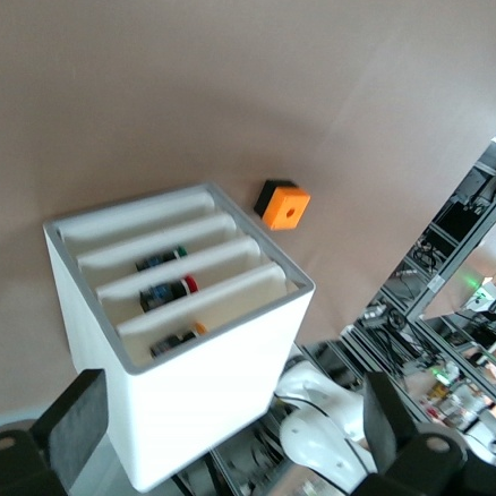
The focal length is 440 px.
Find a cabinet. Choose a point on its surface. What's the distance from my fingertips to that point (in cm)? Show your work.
Where the fingertips would meet: at (235, 395), depth ≈ 16.4 cm
Cabinet: at (197, 394), depth ≈ 59.1 cm
Ahead = object depth - fingertip depth = 59.1 - 16.4 = 42.7 cm
Right of the fingertips ≈ -7.8 cm
Down from the fingertips ≈ 16.1 cm
Straight-line distance = √(ahead² + right² + down²) = √(42.7² + (-7.8)² + 16.1²) = 46.3 cm
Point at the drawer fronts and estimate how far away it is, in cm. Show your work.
Position in the image: (233, 411)
Edge pixels: (135, 202), (243, 426)
Size in the image = √((243 - 135)² + (426 - 202)²) = 249 px
Actual size ≈ 42.8 cm
Distance from the camera = focal length · actual size / size in the image = 440 · 42.8 / 249 = 75.6 cm
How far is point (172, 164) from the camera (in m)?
0.714
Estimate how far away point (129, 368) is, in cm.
47.3
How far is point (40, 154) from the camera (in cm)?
57.2
